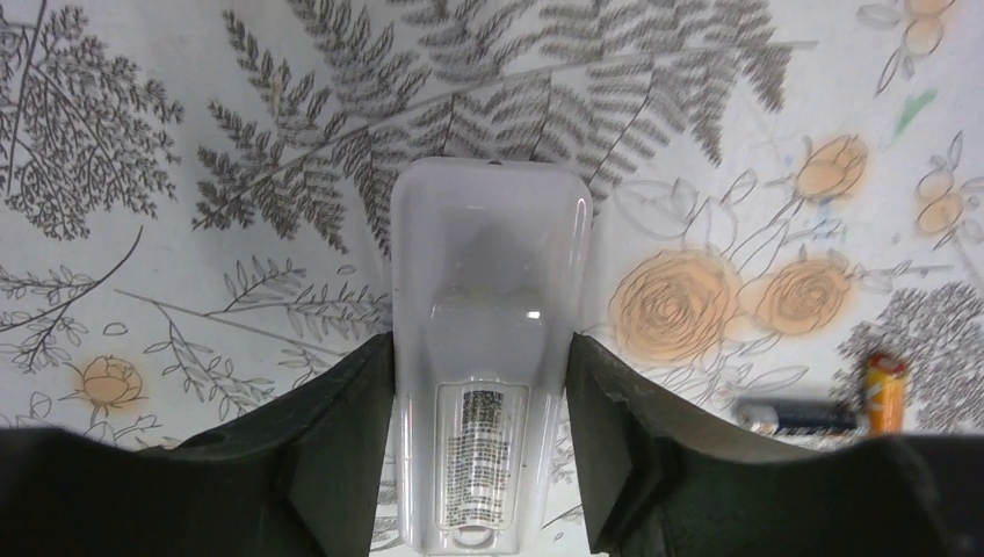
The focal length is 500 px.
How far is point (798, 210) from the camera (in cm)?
14.0
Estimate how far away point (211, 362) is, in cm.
15.1
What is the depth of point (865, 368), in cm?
16.6
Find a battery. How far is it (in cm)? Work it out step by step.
Position in the image: (787, 417)
Edge pixels: (737, 417), (867, 418)
Span in the image = √((867 - 737)² + (418 - 417)²) = 130 px
True span ≈ 4.5 cm
Depth = focal length · true span / span in the image = 500 · 4.5 / 130 = 17.3 cm
